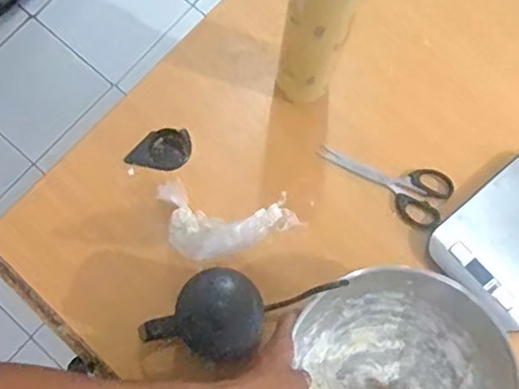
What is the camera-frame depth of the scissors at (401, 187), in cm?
68.4
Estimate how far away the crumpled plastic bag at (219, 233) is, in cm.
62.5
